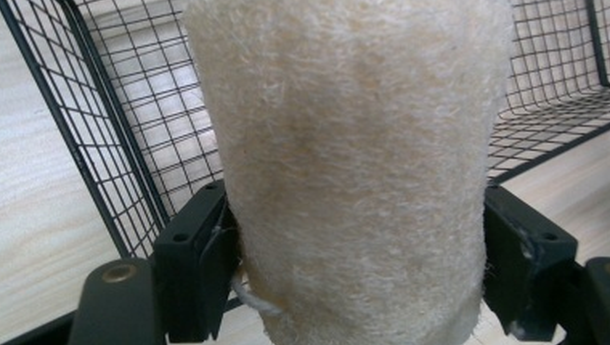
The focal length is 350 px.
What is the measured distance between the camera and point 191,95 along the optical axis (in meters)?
0.196

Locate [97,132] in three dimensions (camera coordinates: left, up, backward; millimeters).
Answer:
(108, 21, -184)

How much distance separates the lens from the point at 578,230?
0.950ft

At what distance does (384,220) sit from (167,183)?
0.165 m

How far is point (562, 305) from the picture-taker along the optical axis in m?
0.066

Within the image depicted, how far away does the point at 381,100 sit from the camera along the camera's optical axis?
49 mm

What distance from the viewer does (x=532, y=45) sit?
26.3 cm

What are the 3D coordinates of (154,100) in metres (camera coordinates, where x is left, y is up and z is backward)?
(0.081, 0.039, -0.191)

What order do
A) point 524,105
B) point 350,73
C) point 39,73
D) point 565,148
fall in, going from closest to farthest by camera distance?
point 350,73
point 39,73
point 565,148
point 524,105

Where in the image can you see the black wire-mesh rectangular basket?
(126, 146)

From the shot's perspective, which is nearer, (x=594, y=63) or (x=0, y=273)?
(x=0, y=273)

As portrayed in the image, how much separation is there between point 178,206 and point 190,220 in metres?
0.130

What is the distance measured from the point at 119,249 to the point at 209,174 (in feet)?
0.292

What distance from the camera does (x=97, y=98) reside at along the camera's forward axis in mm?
183

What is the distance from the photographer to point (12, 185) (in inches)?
6.90

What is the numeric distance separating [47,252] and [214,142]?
0.334 ft

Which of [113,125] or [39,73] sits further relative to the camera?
[113,125]

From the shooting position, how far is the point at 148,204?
0.189 m
